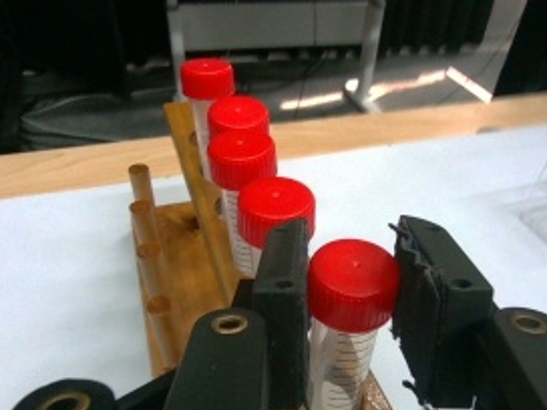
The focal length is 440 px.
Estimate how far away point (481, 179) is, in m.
0.37
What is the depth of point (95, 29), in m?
1.36
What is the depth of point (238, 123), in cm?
14.3
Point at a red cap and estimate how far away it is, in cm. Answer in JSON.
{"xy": [274, 199], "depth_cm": 9.9}
